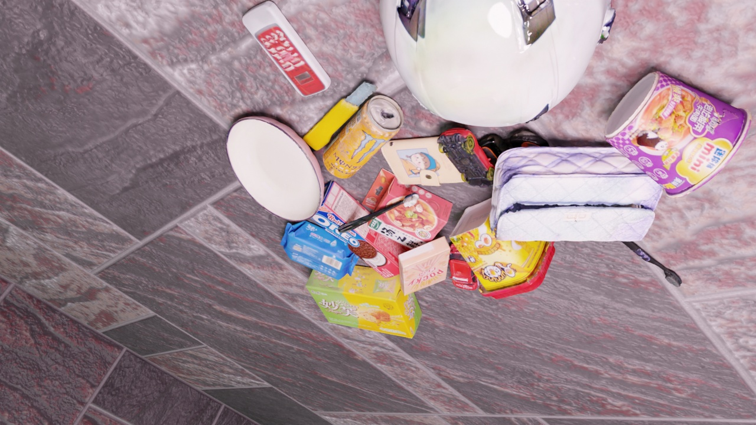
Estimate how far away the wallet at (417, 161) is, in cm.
78.8
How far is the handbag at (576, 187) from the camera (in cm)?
68.2
